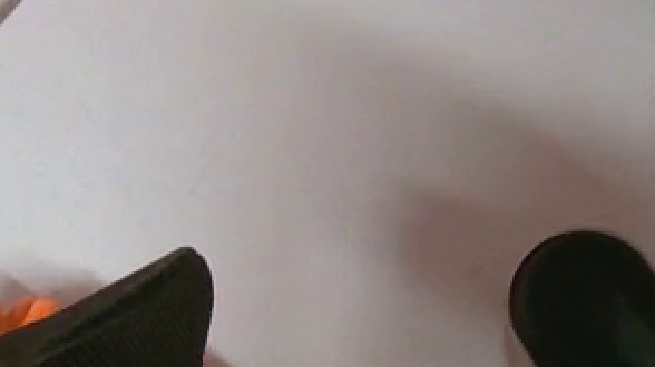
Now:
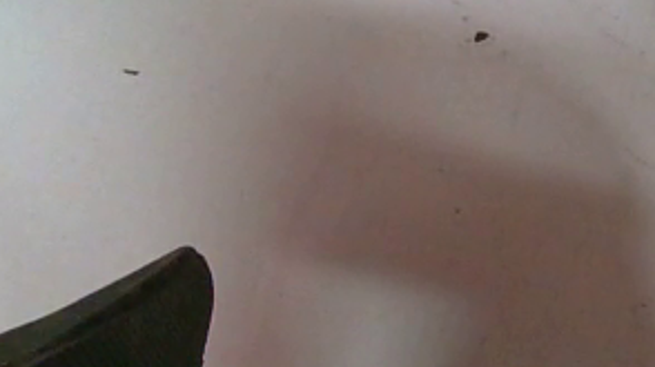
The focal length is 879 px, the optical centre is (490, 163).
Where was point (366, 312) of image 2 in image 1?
[571, 168]
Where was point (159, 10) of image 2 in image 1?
out of view
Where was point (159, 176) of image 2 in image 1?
[425, 53]
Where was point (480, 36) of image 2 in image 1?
out of view
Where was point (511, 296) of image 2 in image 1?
out of view
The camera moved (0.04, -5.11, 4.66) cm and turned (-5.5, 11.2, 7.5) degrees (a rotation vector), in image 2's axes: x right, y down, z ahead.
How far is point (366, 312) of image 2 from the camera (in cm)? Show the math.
Same point in image 1: (571, 168)
Lens distortion: small
Corrected for the turn = (571, 168) rotated by (5.5, -11.2, -7.5) degrees = (393, 84)
Shift in y = 84 - 312 = -228 px
Pixels from centre = 84 - 163 = -79 px
Depth = (focal length * move down - pixels from centre * move ahead) / shift = (879 * (-5.11) - (-79) * 4.66) / (-228) = (-4491.69 - (-368.14)) / (-228) = -4123.55 / (-228) = 18.1 cm
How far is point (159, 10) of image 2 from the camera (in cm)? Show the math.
Same point in image 1: out of view, so can't triangulate
Depth by eye: about 20.2 cm
